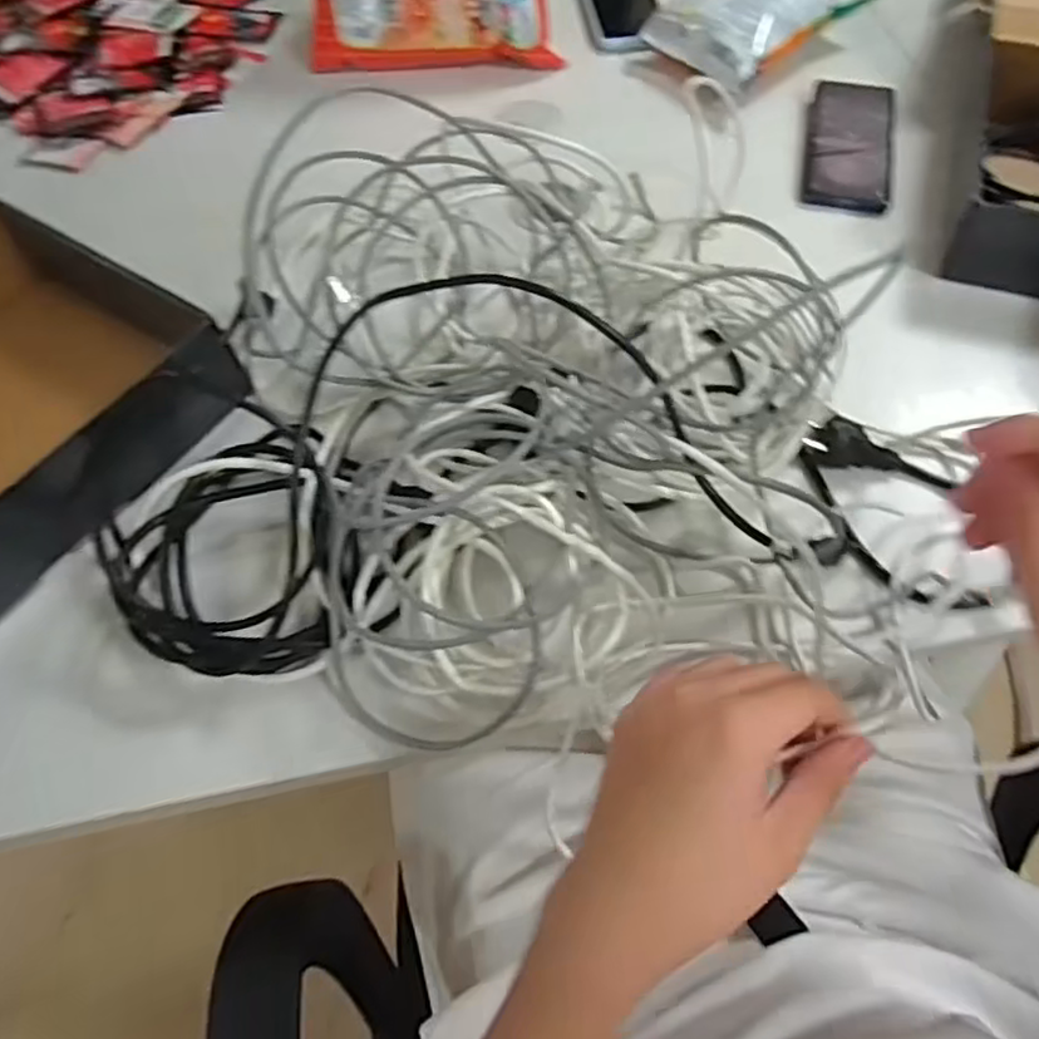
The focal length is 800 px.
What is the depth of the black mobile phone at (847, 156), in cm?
73.6
